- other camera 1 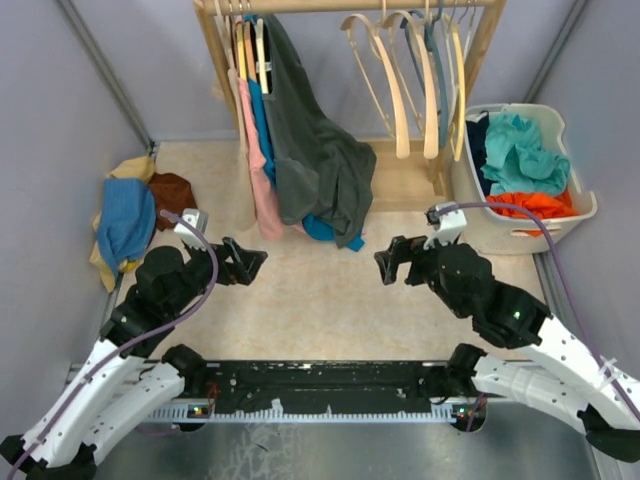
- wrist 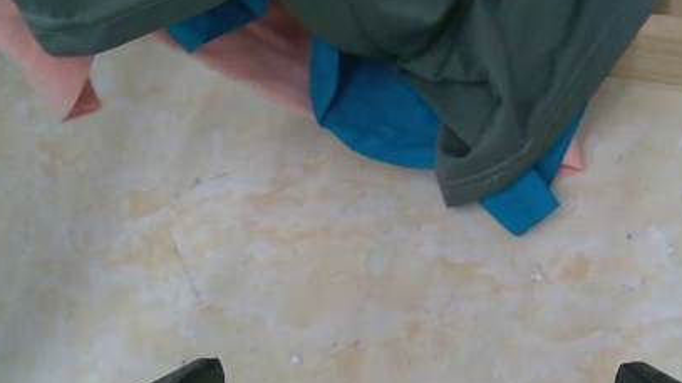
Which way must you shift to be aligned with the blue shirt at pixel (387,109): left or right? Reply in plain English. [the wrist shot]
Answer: The answer is left.
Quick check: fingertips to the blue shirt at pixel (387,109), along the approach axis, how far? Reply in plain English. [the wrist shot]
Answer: About 29.1 centimeters along the axis.
